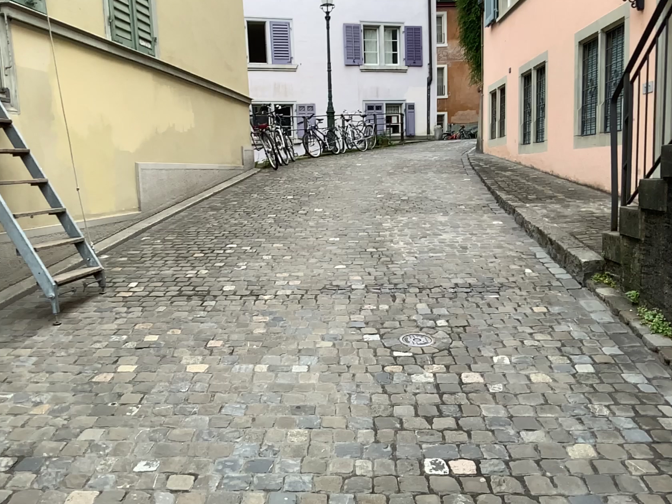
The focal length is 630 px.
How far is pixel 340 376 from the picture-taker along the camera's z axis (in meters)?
3.09

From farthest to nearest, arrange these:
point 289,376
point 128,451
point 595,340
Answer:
point 595,340, point 289,376, point 128,451

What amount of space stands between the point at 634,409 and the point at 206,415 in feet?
6.05

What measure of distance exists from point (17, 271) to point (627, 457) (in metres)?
3.83

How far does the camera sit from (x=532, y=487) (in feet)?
7.41

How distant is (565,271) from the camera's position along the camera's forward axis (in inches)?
183

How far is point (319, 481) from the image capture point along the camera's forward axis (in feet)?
7.53

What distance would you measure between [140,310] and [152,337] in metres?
0.50

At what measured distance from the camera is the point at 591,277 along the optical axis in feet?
14.2

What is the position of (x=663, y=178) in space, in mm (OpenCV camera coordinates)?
(1665, -371, 3273)

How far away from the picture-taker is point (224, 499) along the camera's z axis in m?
2.19

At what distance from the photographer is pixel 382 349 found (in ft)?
11.1

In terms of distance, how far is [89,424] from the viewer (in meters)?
2.66

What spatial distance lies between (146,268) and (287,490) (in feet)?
10.1

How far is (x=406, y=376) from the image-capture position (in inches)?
122

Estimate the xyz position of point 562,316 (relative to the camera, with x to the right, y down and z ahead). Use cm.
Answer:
(134, 38, 381)

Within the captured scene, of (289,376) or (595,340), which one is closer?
(289,376)

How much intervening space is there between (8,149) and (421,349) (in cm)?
302

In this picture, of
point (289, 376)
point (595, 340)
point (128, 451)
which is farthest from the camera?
point (595, 340)

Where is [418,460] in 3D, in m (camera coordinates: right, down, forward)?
(0.31, 0.79, 2.41)

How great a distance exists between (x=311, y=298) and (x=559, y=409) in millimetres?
1859
